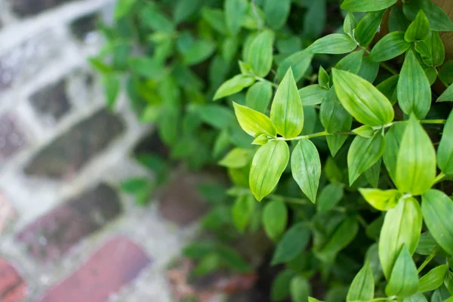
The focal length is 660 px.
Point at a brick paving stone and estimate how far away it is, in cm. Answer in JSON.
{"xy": [70, 223], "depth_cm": 110.4}
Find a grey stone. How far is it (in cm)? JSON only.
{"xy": [76, 146], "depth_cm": 110.9}
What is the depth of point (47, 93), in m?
1.05
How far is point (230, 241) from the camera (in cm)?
118.2
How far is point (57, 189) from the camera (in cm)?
110.0
